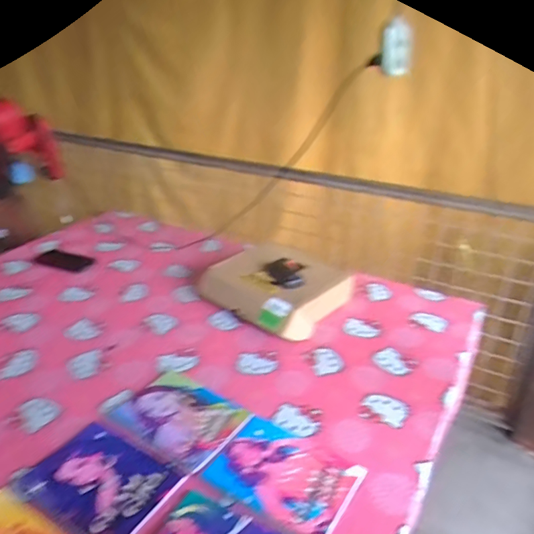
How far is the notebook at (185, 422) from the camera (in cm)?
80.8
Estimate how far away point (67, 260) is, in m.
1.32
